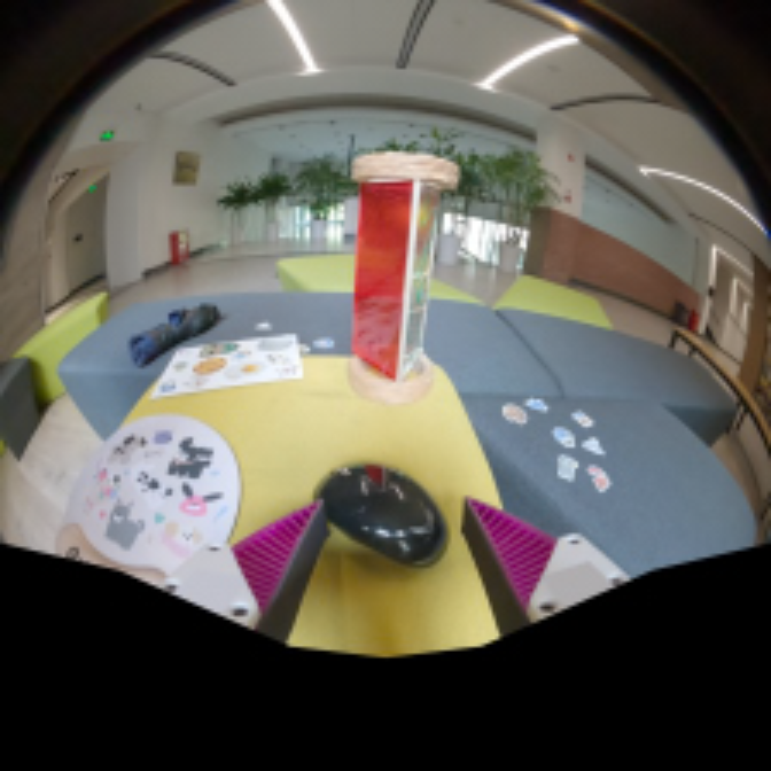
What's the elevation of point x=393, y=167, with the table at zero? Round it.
24 centimeters
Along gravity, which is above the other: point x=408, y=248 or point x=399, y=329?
point x=408, y=248
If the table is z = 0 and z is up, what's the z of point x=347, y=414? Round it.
0 centimeters
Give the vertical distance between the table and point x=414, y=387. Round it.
2 centimeters
